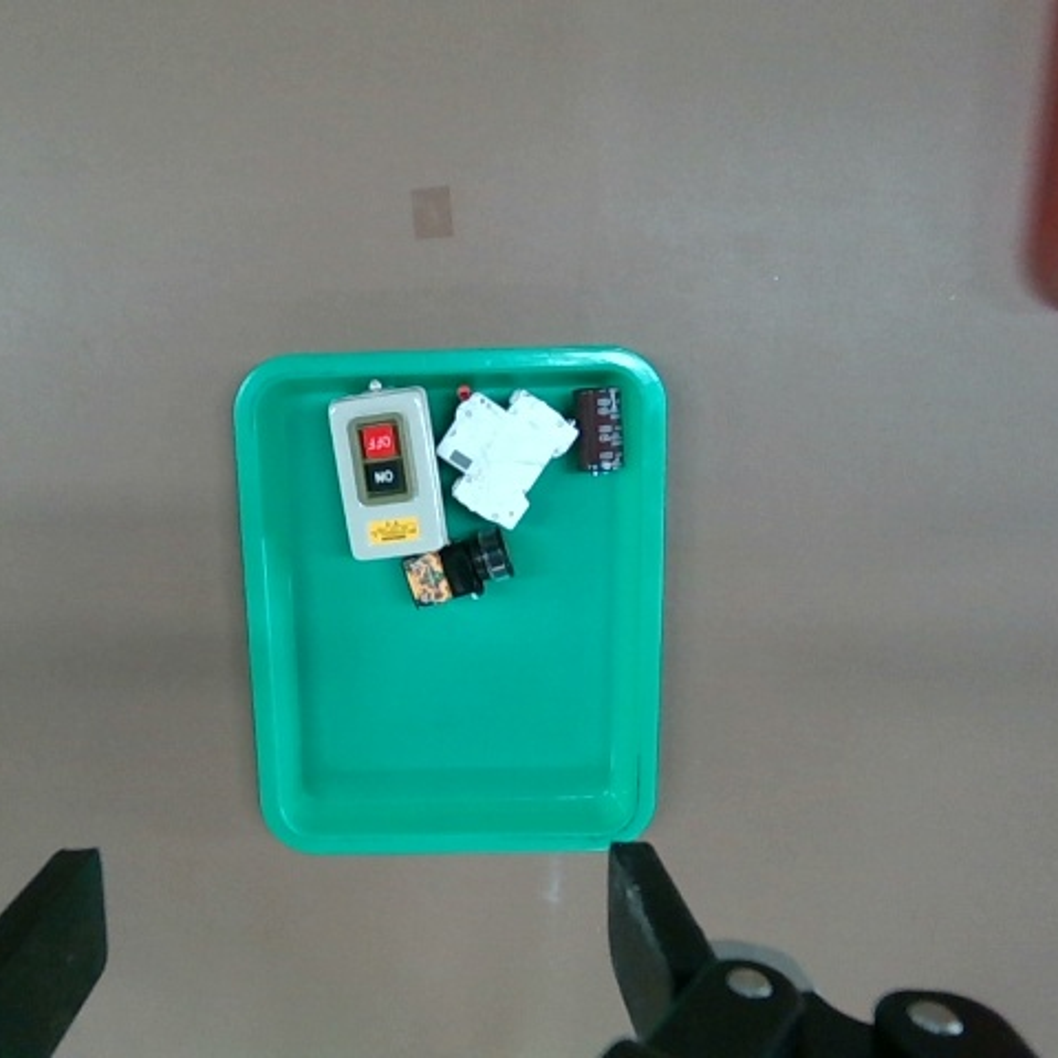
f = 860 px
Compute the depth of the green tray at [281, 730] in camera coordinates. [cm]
56.7
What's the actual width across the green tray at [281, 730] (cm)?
26.3
